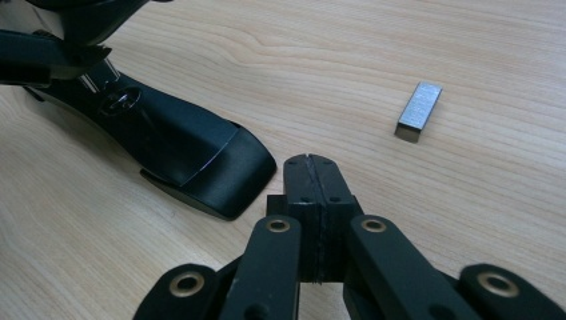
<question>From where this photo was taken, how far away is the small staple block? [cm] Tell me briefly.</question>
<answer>Approximately 14.8 cm.</answer>
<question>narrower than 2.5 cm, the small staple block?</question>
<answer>yes</answer>
